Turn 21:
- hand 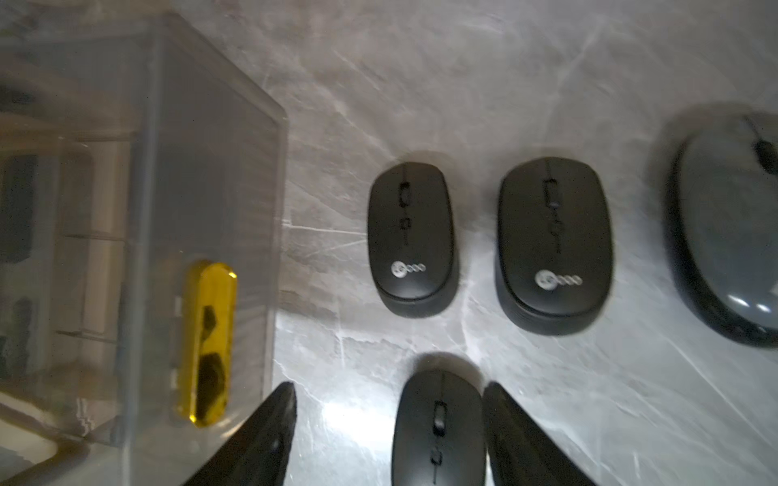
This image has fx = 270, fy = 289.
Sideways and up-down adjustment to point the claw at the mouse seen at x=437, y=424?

Right by 3.1 centimeters, then down by 8.3 centimeters

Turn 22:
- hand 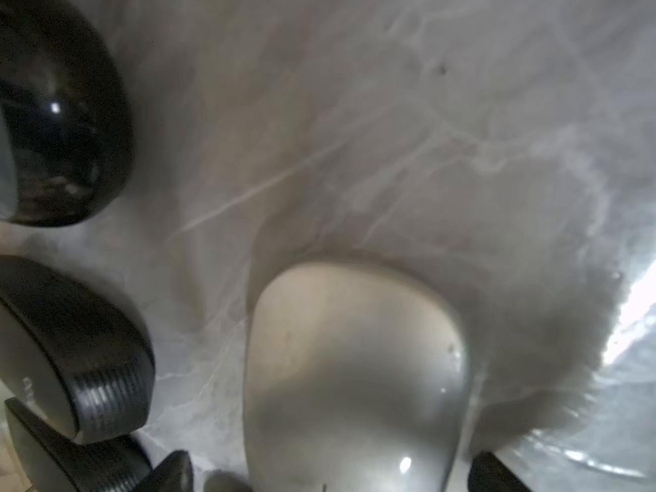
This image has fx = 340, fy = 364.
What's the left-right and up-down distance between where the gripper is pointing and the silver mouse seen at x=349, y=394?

Right by 0.5 centimeters, then up by 2.6 centimeters

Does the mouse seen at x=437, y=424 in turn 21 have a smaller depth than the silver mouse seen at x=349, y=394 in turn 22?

Nope

